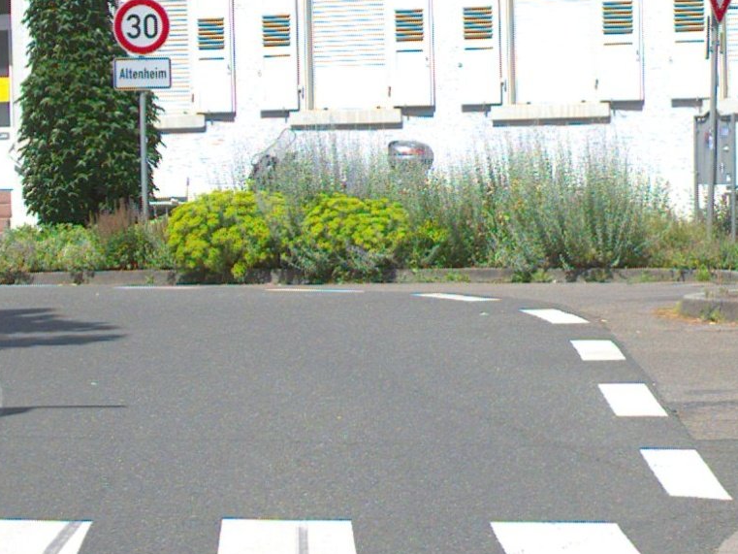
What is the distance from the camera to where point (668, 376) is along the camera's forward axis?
1790 centimetres

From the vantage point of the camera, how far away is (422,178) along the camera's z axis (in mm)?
32402

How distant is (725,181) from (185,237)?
7498 millimetres

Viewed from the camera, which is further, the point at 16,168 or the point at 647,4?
the point at 16,168

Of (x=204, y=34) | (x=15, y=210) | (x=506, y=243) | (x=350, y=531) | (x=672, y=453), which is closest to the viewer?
(x=350, y=531)

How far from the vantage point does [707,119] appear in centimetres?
3750

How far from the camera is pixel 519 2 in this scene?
38.3 m

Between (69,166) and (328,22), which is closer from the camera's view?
(69,166)

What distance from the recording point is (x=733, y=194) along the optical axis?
123ft

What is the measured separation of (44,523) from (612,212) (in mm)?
18059

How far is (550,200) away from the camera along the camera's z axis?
30949 millimetres

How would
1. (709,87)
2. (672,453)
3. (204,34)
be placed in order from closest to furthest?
(672,453)
(204,34)
(709,87)

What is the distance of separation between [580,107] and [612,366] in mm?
19781

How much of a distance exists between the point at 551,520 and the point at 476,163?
26.0 meters

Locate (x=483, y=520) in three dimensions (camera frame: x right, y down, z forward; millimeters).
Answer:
(438, 922, 12729)

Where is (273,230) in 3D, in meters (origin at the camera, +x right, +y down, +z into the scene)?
(-0.91, -0.45, 32.07)

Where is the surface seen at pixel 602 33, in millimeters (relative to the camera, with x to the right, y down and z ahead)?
(2685, -2776, 38156)

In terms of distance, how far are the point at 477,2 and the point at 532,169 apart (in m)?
6.33

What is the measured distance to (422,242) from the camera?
3132 cm

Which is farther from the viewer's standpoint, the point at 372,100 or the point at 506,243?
the point at 372,100

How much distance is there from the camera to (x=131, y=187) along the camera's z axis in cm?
3512

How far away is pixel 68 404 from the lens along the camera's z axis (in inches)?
678

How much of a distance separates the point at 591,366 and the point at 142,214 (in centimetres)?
1527
